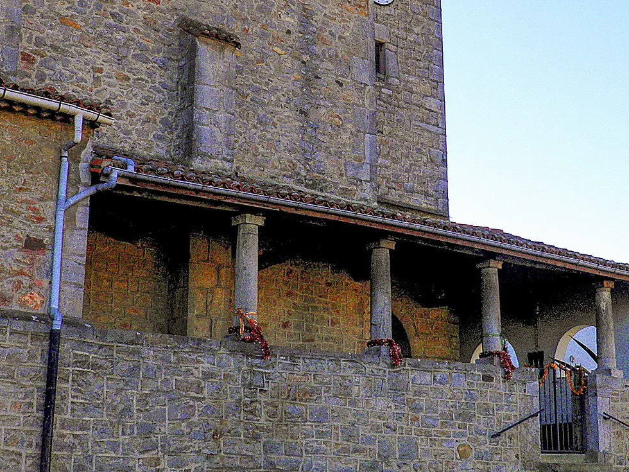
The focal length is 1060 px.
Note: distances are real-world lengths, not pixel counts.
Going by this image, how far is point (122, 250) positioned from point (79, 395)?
368 centimetres

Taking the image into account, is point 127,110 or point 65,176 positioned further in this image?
point 127,110

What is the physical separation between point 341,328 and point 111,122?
625cm

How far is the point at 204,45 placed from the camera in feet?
51.5

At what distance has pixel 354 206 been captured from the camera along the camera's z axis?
46.9ft

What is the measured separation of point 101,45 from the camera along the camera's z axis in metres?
15.0

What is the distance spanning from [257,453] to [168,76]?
597 cm

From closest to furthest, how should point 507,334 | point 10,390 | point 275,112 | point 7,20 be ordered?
point 10,390, point 7,20, point 275,112, point 507,334

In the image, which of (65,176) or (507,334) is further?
(507,334)

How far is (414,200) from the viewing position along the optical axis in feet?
63.1

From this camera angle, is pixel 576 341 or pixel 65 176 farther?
pixel 576 341

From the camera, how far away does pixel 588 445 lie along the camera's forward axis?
16656mm

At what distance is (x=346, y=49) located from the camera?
59.5ft

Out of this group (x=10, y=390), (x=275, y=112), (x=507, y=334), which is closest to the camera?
(x=10, y=390)

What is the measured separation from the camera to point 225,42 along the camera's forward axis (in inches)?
629

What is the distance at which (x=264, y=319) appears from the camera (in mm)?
15495

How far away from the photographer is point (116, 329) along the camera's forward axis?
12.6 metres

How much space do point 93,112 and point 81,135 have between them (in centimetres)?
28

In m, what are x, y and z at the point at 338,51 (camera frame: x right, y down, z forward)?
(0.41, -3.17, 18.03)

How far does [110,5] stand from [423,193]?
7055 mm

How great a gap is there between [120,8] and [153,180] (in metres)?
4.34

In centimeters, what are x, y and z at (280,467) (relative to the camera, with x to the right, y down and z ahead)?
(-40, 269, 1267)

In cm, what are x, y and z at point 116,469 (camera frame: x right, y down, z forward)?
(-207, 241, 1123)
